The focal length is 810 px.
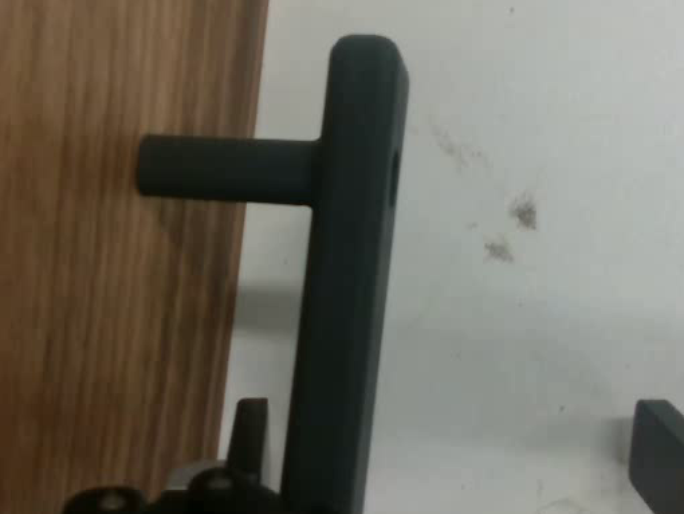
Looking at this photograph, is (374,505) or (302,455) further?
(374,505)

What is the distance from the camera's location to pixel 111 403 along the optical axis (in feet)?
0.561

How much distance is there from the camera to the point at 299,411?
15.2 cm

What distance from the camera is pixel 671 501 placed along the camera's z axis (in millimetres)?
158

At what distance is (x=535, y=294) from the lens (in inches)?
8.53

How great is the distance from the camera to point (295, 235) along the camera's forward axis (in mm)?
236

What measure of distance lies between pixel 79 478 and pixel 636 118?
160 mm

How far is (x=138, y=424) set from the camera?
0.603 feet

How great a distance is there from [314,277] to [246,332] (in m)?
0.088

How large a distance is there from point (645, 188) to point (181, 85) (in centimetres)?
11.9

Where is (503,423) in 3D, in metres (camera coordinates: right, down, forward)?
(0.043, 0.044, 0.216)

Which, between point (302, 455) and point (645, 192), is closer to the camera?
point (302, 455)

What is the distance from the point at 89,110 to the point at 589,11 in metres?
0.136

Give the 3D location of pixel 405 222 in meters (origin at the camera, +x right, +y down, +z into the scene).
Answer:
(0.018, -0.010, 0.227)

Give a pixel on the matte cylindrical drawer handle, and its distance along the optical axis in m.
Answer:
[345,262], 0.153 m

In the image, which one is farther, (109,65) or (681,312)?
(681,312)

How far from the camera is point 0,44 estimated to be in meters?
0.130

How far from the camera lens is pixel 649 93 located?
0.703 feet
